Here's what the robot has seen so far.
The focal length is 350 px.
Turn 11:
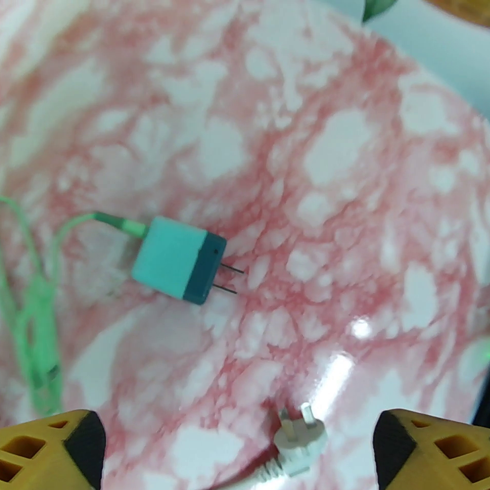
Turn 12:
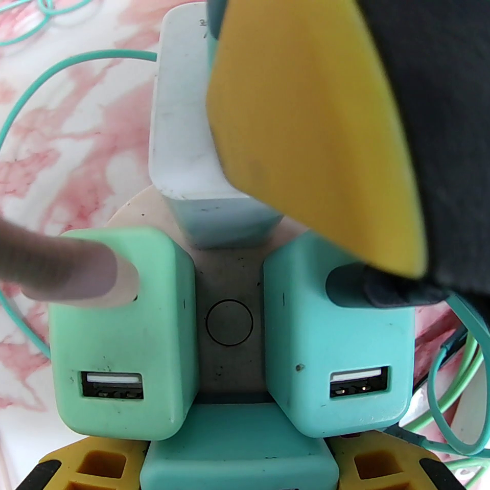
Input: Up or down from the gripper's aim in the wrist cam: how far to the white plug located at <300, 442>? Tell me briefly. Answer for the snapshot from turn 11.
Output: 9.3 centimetres down in the wrist view.
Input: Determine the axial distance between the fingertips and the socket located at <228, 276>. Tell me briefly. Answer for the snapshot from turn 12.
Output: Something like 2.7 centimetres.
